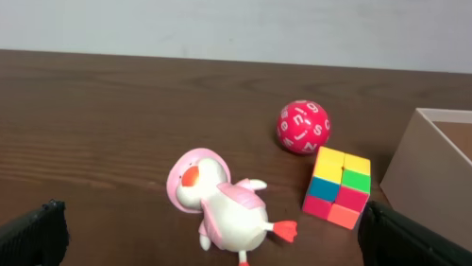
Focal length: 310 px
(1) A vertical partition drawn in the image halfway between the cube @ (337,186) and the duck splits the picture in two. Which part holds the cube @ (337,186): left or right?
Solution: right
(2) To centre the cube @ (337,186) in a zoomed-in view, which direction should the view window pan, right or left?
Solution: right
